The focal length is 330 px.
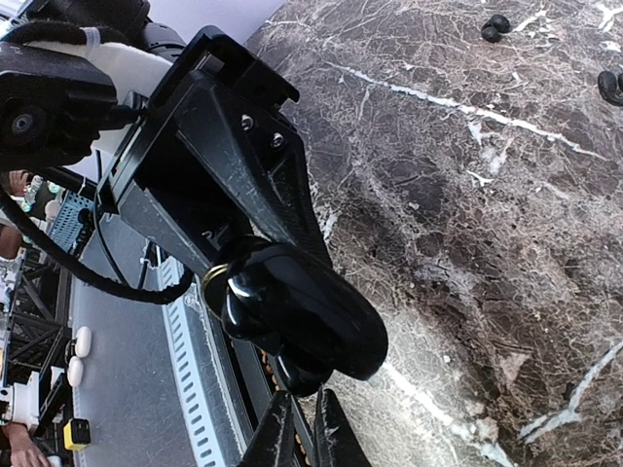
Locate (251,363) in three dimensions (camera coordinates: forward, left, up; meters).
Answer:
(0.241, 0.039, -0.099)

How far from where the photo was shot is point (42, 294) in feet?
9.71

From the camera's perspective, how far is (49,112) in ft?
0.24

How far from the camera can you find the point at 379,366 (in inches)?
3.33

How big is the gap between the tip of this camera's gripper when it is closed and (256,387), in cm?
15.3

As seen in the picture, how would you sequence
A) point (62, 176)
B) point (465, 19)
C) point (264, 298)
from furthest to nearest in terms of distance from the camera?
1. point (62, 176)
2. point (465, 19)
3. point (264, 298)

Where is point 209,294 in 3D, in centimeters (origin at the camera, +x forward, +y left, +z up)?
(9.4, 2.7, -1.7)

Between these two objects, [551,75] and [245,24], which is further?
[245,24]

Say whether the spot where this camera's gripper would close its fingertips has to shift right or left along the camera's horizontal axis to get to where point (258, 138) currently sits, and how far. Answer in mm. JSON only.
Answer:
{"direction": "left", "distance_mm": 18}

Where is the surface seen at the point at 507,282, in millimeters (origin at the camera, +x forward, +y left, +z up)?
(150, -107, -25)

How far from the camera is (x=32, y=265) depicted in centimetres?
281.6

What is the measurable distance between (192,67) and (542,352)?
205 millimetres

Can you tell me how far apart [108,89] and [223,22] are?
1.691 feet

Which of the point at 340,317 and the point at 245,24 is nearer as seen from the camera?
the point at 340,317

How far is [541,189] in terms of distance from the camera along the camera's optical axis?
0.499 ft

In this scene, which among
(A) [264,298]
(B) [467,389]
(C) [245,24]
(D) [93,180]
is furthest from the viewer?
(D) [93,180]

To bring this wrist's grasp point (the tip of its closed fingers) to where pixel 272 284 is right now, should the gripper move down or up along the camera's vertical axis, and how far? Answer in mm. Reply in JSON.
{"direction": "up", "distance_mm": 40}

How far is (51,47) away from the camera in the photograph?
73 millimetres

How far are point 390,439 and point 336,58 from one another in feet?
1.11

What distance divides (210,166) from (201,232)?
0.091 ft

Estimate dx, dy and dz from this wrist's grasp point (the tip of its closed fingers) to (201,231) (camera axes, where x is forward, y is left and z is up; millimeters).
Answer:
(32, 39, 53)

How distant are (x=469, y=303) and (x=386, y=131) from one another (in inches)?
5.53

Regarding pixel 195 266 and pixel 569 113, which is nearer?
pixel 195 266

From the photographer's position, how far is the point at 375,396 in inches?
6.83

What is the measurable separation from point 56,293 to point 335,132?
4.11 metres

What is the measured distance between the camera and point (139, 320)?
372mm

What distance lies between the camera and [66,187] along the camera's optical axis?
572 mm
